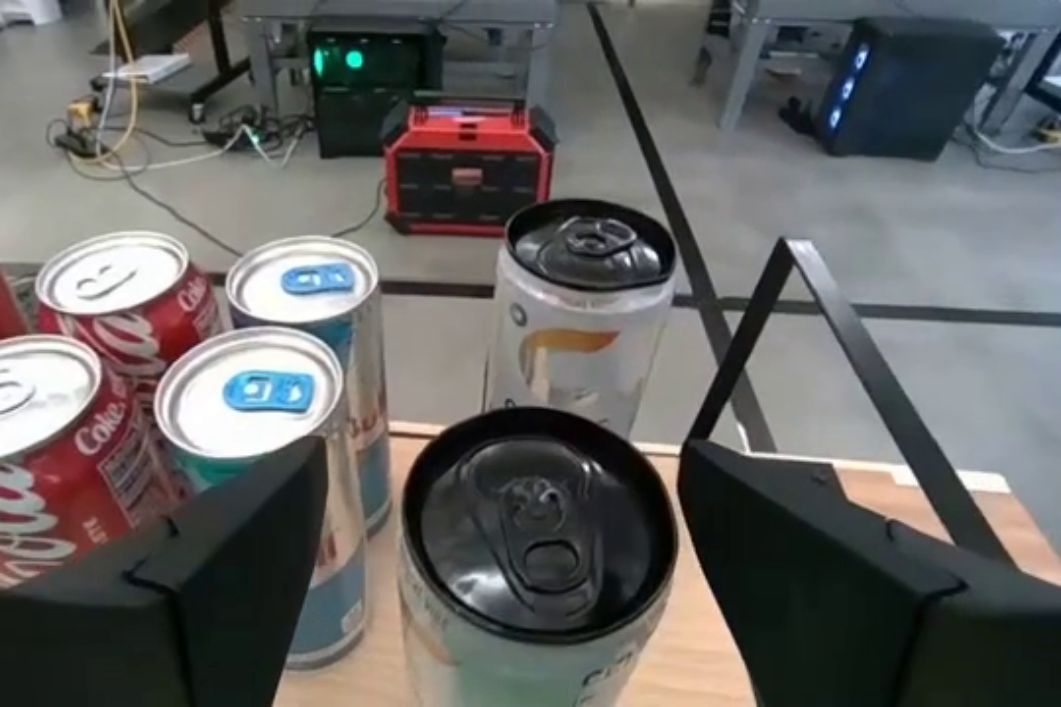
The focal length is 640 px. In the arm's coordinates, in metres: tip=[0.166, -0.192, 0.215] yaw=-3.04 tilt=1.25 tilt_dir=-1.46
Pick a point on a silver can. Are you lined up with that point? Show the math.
Silver can: pixel (303, 283)
Spot straight below the gripper: (505, 531)
Offset right in the picture: about -0.060 m
Offset up in the picture: about 0.111 m
Picture right, in the arm's axes = (cos(yaw), sin(yaw)) = (cos(-3.04), sin(-3.04)) = (-0.995, -0.101)
Picture up, in the arm's axes = (-sin(yaw), cos(yaw)) = (0.101, -0.995)
Move = offset right * picture right + offset up * picture up = -0.060 * (-0.995, -0.101) + 0.111 * (0.101, -0.995) = (0.071, -0.104) m
New position = tip + move = (0.166, -0.192) + (0.071, -0.104) = (0.237, -0.296) m
Distance to move = sqrt(0.071^2 + (-0.104)^2) = 0.126 m
Lined up (within 0.02 m)? 0.126 >= 0.02, so no
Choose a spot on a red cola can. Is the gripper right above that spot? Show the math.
Red cola can: pixel (40, 470)
Spot straight below the gripper: (505, 531)
Offset right in the picture: about -0.125 m
Offset up in the picture: about 0.045 m
Picture right, in the arm's axes = (cos(yaw), sin(yaw)) = (cos(-3.04), sin(-3.04)) = (-0.995, -0.101)
Picture up, in the arm's axes = (-sin(yaw), cos(yaw)) = (0.101, -0.995)
Move = offset right * picture right + offset up * picture up = -0.125 * (-0.995, -0.101) + 0.045 * (0.101, -0.995) = (0.129, -0.032) m
New position = tip + move = (0.166, -0.192) + (0.129, -0.032) = (0.295, -0.224) m
Distance to move = sqrt(0.129^2 + (-0.032)^2) = 0.133 m
Lined up (within 0.02 m)? 0.133 >= 0.02, so no
